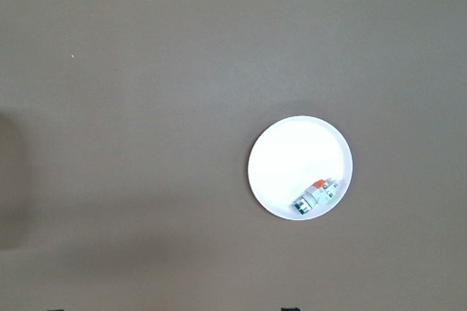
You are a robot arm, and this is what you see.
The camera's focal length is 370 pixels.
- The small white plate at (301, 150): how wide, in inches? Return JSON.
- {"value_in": 7.3}
